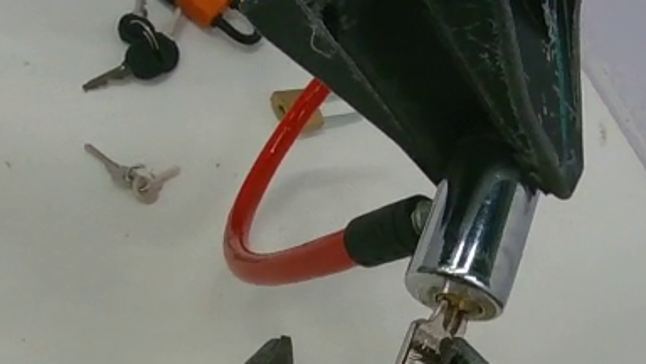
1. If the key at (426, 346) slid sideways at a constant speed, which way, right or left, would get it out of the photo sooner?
Right
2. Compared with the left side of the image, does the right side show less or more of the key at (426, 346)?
More
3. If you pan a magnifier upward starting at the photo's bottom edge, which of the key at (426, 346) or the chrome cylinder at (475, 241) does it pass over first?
The key
